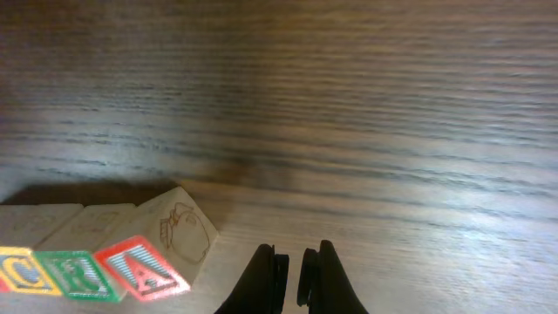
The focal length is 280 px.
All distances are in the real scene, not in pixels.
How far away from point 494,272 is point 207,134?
0.430 feet

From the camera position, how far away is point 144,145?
0.118 meters

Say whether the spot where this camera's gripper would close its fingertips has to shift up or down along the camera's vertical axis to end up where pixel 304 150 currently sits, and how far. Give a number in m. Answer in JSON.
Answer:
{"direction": "up", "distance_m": 0.037}

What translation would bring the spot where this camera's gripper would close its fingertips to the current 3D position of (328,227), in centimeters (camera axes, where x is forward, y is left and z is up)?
(2.6, -2.2, 0.4)

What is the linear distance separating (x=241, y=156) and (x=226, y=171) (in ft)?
0.034

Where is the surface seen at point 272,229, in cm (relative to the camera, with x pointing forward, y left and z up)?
(12.7, 0.2, -3.3)

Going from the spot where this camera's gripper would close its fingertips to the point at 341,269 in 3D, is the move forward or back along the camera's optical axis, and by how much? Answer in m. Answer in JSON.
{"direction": "back", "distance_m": 0.020}

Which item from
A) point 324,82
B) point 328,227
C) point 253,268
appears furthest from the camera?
point 328,227

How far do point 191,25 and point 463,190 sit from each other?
0.111 meters

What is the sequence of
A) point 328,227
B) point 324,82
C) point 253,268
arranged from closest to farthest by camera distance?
point 253,268 → point 324,82 → point 328,227

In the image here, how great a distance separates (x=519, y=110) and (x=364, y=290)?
0.098 m

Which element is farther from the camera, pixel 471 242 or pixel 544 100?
pixel 471 242

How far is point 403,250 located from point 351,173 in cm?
4.4

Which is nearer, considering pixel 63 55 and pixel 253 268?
pixel 253 268

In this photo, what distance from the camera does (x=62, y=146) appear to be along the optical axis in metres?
0.127

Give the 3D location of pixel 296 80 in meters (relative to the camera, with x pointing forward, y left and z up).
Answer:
(0.095, -0.007, 0.025)

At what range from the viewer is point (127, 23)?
0.096 metres

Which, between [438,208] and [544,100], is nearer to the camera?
[544,100]

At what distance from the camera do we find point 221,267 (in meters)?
0.146

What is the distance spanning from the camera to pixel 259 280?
0.218 feet

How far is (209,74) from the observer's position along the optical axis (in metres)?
0.099

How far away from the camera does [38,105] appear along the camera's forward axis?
0.119 metres

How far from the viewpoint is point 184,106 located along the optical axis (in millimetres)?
107

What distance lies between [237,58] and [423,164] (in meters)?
0.075

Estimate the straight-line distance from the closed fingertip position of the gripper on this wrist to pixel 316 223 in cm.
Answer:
3.2

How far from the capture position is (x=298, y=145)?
0.347 ft

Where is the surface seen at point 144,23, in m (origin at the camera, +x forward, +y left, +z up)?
(0.095, 0.045, 0.045)
